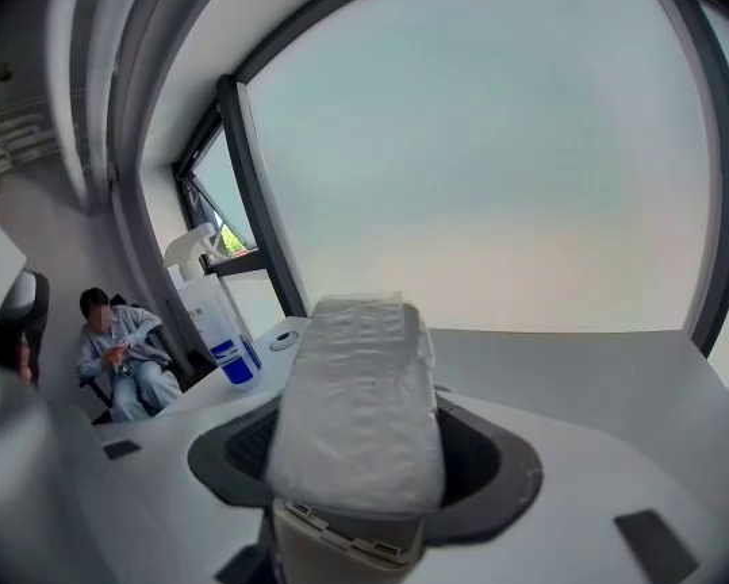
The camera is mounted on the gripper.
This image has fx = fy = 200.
The packet at (360, 402) appears at a camera distance of 76 mm.
Checking the spot at (452, 145) against the spot at (507, 385), the one with less depth is the spot at (507, 385).
The estimated depth of the spot at (488, 352) from the camera is 245 mm.
The camera depth at the spot at (248, 149) is 679 mm.
